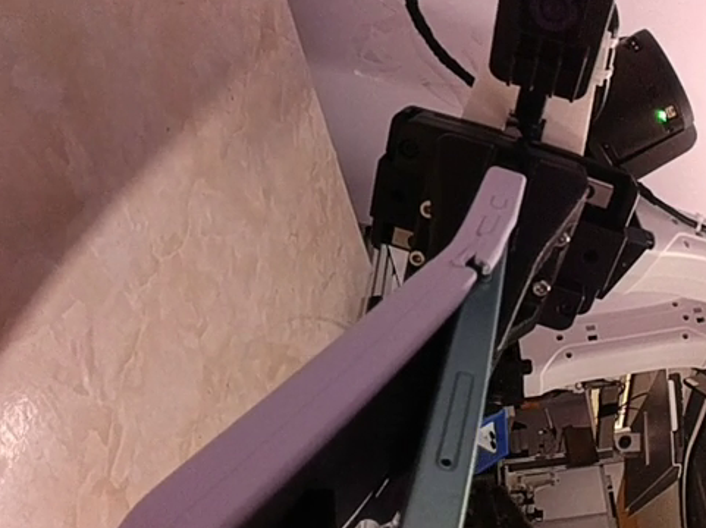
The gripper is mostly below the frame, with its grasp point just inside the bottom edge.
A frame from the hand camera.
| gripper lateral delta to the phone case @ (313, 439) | left 1.4 cm |
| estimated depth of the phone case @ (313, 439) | 7.3 cm |
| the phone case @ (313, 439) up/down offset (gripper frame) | up 3.0 cm |
